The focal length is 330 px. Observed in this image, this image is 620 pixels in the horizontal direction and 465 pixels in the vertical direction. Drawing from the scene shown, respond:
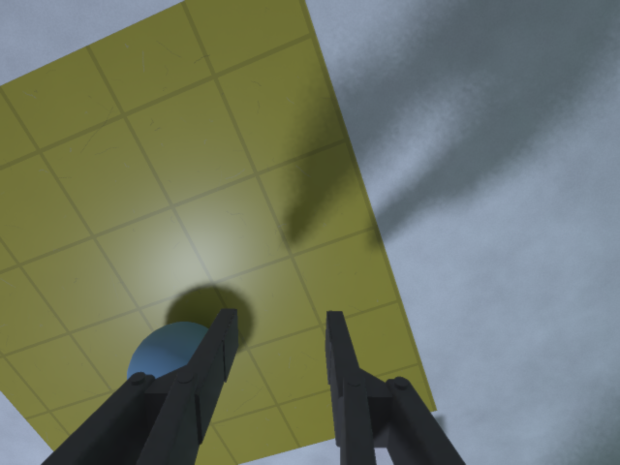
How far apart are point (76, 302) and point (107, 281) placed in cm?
2.9

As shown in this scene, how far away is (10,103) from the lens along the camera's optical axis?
0.582 feet

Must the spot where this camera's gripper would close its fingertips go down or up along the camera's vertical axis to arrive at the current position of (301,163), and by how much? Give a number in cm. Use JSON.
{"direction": "up", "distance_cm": 8.6}

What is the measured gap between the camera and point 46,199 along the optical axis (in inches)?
7.68

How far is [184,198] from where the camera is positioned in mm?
195

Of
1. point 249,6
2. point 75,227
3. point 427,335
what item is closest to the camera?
point 249,6

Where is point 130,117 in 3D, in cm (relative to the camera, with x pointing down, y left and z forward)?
(-6.3, 9.9, 18.0)

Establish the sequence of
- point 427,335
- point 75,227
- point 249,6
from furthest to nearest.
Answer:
point 427,335 > point 75,227 > point 249,6

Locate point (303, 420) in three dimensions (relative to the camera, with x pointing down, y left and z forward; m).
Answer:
(0.145, 0.005, 0.253)

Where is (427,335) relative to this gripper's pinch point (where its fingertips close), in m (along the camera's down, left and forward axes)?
(0.026, -0.095, 0.071)

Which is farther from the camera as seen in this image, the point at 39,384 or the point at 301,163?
the point at 39,384

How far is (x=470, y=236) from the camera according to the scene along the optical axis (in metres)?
0.203

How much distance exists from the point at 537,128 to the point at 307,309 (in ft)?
0.565

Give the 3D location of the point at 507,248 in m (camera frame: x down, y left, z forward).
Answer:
(0.010, -0.124, 0.206)

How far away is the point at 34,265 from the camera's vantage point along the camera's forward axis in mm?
210

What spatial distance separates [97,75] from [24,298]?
0.509ft

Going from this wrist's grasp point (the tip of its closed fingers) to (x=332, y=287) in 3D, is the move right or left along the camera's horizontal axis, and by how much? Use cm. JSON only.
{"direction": "right", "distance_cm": 2.8}

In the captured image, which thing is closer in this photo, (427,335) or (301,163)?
(301,163)

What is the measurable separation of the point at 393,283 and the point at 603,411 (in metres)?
0.201

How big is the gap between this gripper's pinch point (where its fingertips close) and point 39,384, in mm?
214

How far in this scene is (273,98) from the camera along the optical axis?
177mm

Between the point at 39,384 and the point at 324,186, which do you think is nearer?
the point at 324,186

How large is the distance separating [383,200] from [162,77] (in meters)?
0.138

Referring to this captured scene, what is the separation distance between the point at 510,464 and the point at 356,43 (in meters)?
0.335

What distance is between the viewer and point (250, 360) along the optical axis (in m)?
0.234

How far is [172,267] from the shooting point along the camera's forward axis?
0.210m

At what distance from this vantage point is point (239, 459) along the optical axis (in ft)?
0.875
